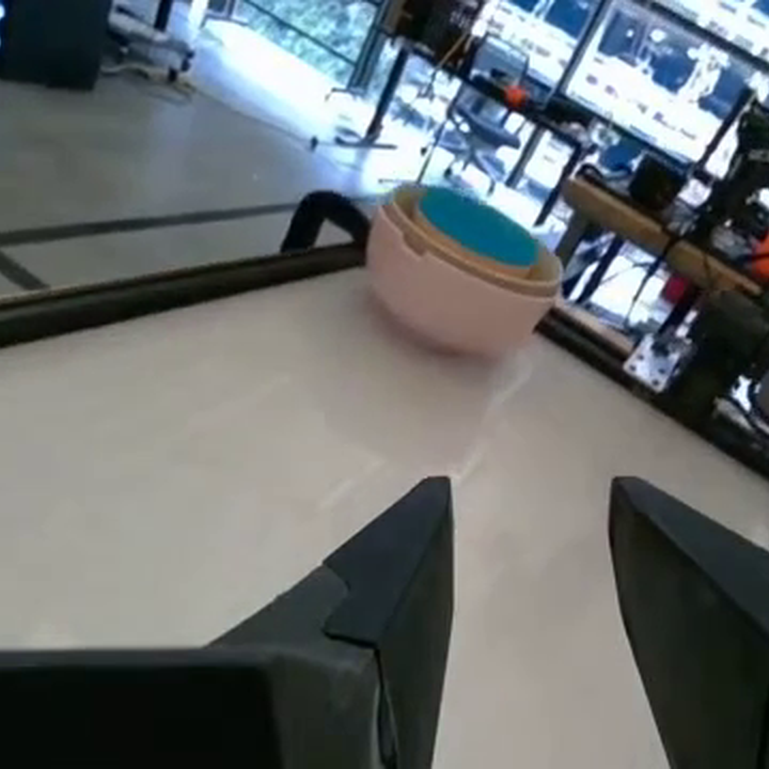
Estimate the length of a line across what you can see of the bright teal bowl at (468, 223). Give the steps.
True span ≈ 11.8 cm
Opposite edges: (423, 197), (535, 264)
Span in the image = √((535 − 423)² + (264 − 197)²) = 131 px
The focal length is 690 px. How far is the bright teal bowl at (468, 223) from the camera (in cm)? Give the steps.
Depth = focal length × true span ÷ span in the image = 690 × 11.8 ÷ 131 = 62.2 cm
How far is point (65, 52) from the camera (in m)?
2.736
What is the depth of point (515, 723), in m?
0.329
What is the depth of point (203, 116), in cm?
345.1
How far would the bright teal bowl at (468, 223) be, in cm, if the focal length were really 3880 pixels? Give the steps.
Depth = focal length × true span ÷ span in the image = 3880 × 11.8 ÷ 131 = 349.5 cm
